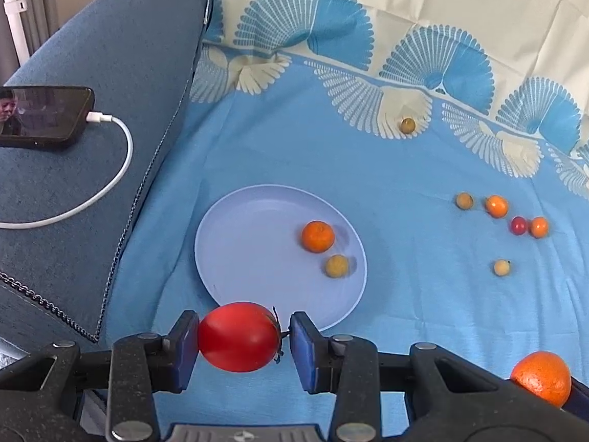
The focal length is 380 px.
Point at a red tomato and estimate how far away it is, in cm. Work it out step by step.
Location: (238, 337)
Endpoints: (239, 302), (239, 372)
Apparent size = 372 - 302 = 70 px
Physical size: about 2.6 cm
Depth = focal length * physical size / apparent size = 380 * 2.6 / 70 = 14.1 cm
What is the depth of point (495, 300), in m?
0.433
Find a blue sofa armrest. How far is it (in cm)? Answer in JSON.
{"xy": [11, 291], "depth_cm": 22.1}
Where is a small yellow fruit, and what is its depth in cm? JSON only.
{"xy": [338, 264], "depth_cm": 41.3}
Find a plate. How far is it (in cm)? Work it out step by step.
Location: (250, 256)
Endpoints: (199, 224), (364, 286)
Apparent size = sqrt((364 - 199)^2 + (286 - 224)^2) = 176 px
Physical size: about 19.3 cm
Depth = focal length * physical size / apparent size = 380 * 19.3 / 176 = 41.7 cm
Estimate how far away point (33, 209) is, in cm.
25.3
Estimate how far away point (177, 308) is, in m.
0.368
